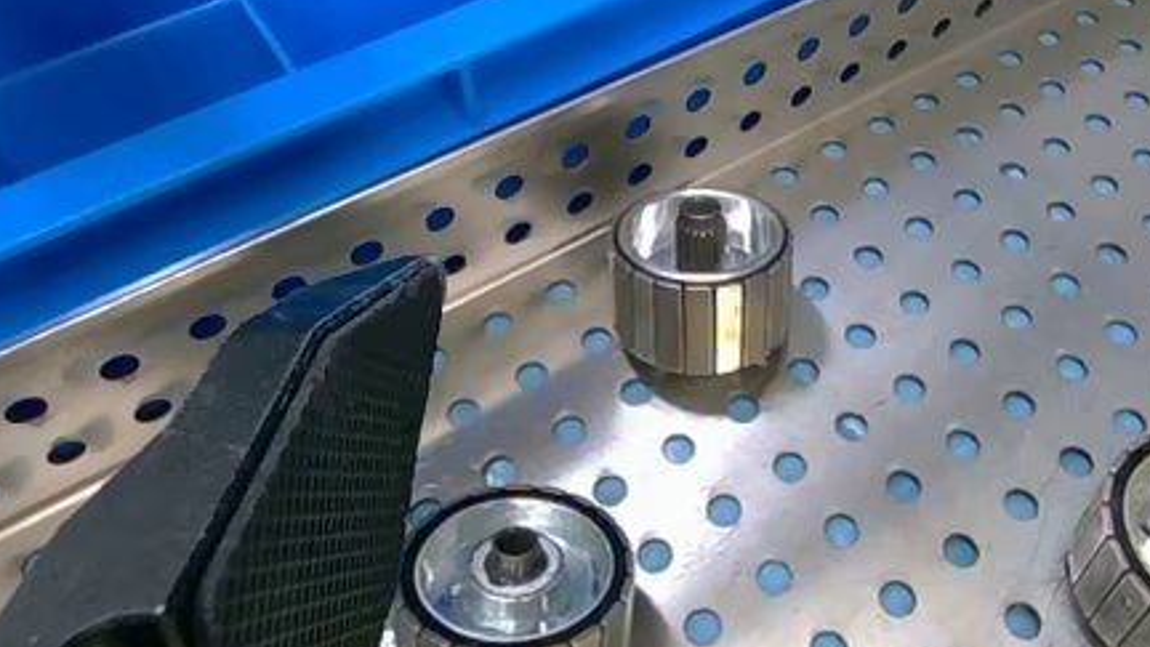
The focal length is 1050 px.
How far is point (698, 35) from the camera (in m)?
0.223
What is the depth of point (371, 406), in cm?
8.2
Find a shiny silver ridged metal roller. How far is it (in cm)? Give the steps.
Position in the image: (701, 256)
Opposite edges: (702, 190), (702, 374)
Size in pixels = 374 − 190 = 184 px
Actual size ≈ 3.6 cm
Distance from the camera = focal length × actual size ÷ size in pixels = 1050 × 3.6 ÷ 184 = 20.5 cm
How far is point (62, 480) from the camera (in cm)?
18.1
